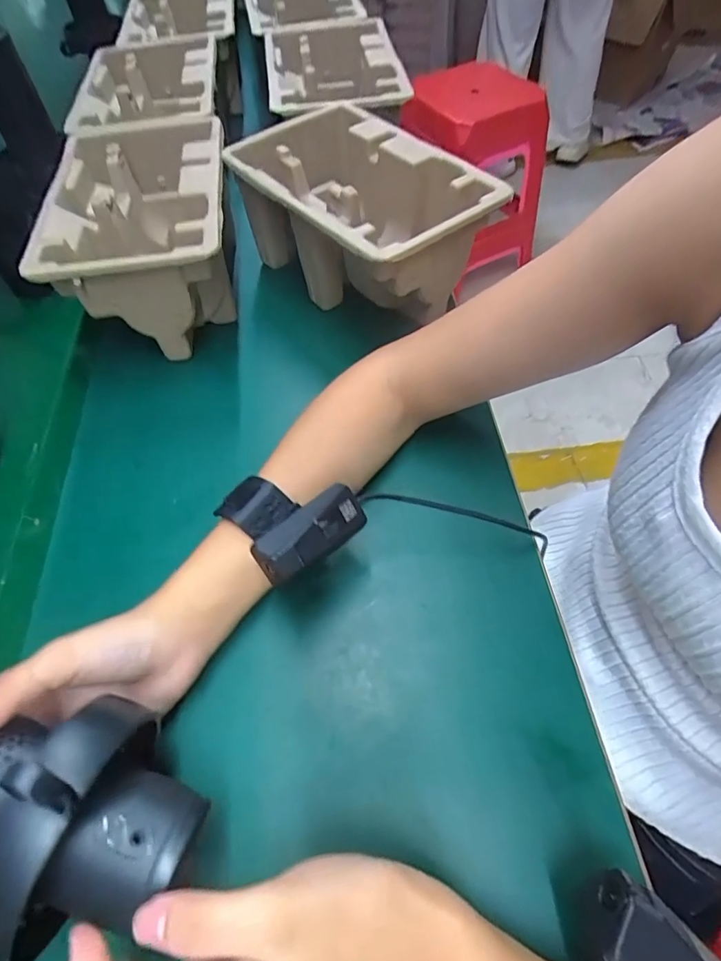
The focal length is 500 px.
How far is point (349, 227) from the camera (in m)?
0.420
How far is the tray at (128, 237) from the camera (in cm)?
46.8
